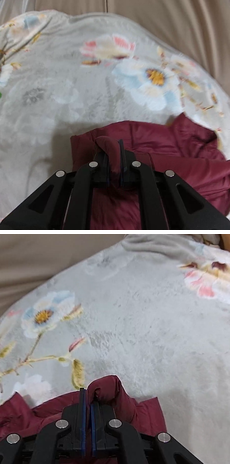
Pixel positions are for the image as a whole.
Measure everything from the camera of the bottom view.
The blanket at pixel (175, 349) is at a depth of 22.8 centimetres.
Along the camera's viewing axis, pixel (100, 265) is 41.0 centimetres out.
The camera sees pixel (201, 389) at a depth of 18.0 centimetres.
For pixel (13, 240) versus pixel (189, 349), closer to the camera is pixel (189, 349).
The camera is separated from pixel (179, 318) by 25.4 centimetres.
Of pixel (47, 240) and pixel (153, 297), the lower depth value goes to pixel (153, 297).
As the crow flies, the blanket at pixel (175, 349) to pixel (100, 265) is 32.9 centimetres.
